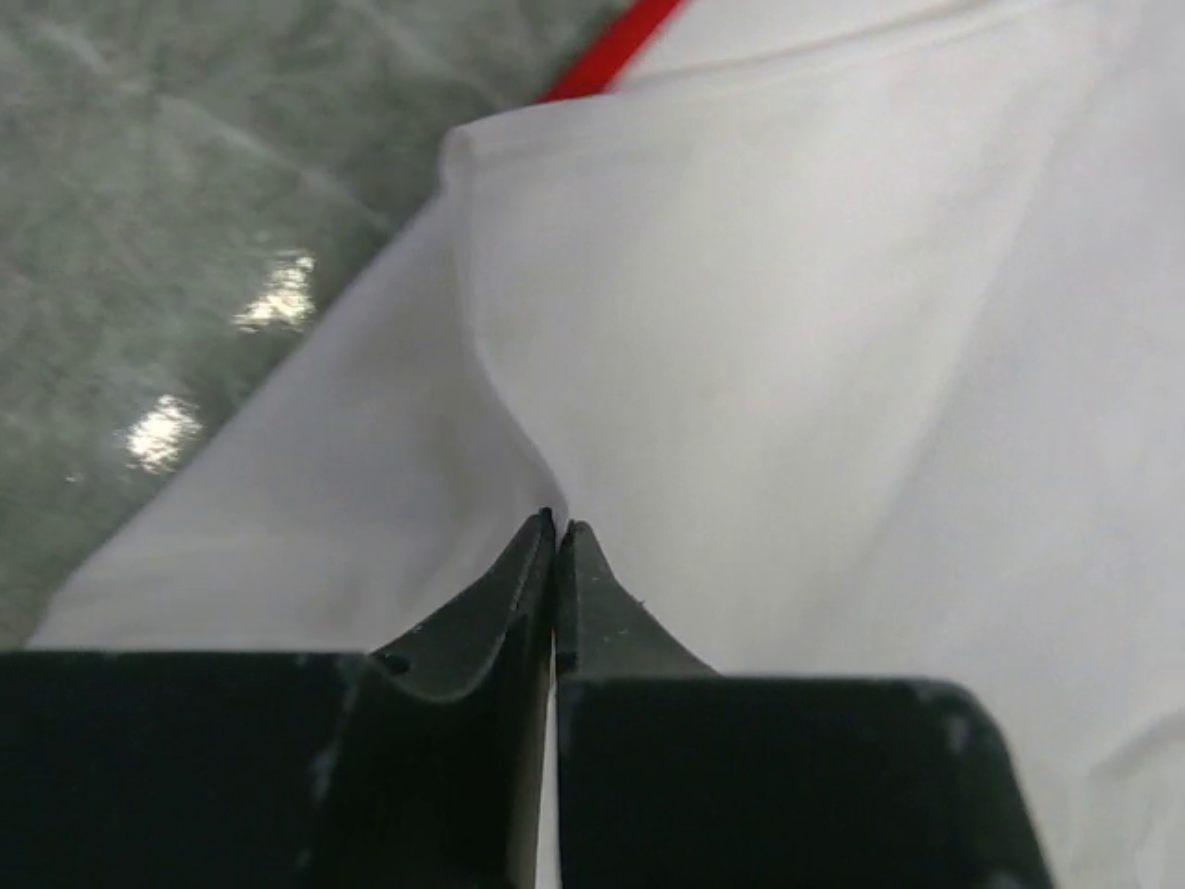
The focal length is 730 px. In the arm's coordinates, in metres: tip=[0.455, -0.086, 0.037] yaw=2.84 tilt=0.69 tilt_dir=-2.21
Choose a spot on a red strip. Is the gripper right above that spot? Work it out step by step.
Red strip: at (636, 26)
Where the gripper would land: (538, 499)
Gap right in the image ≈ 0.018 m
Gap up in the image ≈ 0.100 m
Image right, in the arm's axes = (cos(yaw), sin(yaw)) = (cos(2.84), sin(2.84)) = (-0.955, 0.297)
Image up, in the arm's axes = (-sin(yaw), cos(yaw)) = (-0.297, -0.955)
Move = gap right * image right + gap up * image up = 0.018 * (-0.955, 0.297) + 0.100 * (-0.297, -0.955) = (-0.047, -0.090) m
New position = tip + move = (0.455, -0.086) + (-0.047, -0.090) = (0.408, -0.176) m
Length of the move = sqrt((-0.047)^2 + (-0.090)^2) = 0.102 m
Lined up (within 0.02 m)? 0.102 >= 0.02, so no
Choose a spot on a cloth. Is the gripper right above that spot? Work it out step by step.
Cloth: at (821, 315)
Where the gripper would land: (538, 499)
Gap right in the image ≈ 0.071 m
Gap up in the image ≈ 0.043 m
Image right, in the arm's axes = (cos(yaw), sin(yaw)) = (cos(2.84), sin(2.84)) = (-0.955, 0.297)
Image up, in the arm's axes = (-sin(yaw), cos(yaw)) = (-0.297, -0.955)
Move = gap right * image right + gap up * image up = 0.071 * (-0.955, 0.297) + 0.043 * (-0.297, -0.955) = (-0.081, -0.020) m
New position = tip + move = (0.455, -0.086) + (-0.081, -0.020) = (0.374, -0.106) m
Length of the move = sqrt((-0.081)^2 + (-0.020)^2) = 0.083 m
Lined up (within 0.02 m)? 0.083 >= 0.02, so no
